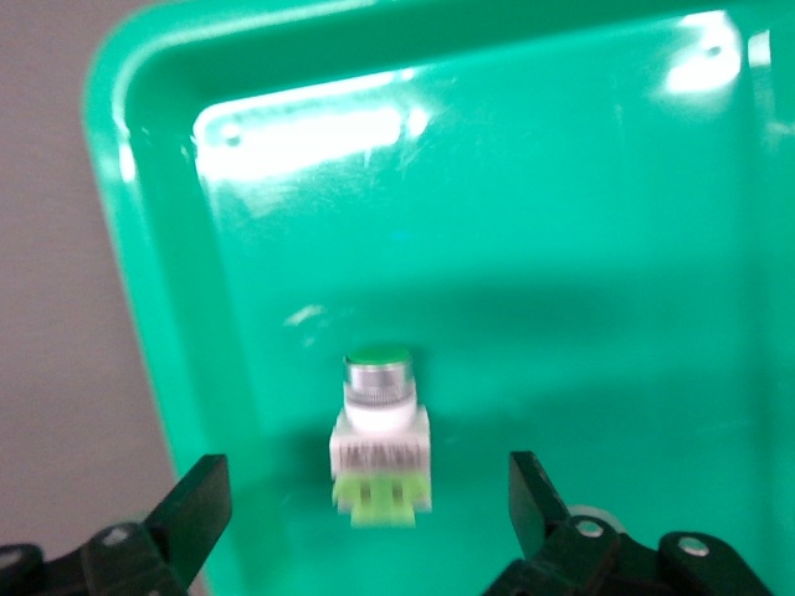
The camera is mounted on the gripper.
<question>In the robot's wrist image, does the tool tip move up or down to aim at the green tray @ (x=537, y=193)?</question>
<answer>up</answer>
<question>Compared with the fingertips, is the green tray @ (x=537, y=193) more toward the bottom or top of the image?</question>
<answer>top</answer>
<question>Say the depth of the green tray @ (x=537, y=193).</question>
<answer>approx. 19 cm</answer>
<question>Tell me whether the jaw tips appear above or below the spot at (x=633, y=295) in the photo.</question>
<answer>below</answer>
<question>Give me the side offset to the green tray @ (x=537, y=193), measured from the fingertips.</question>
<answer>right 6 cm</answer>
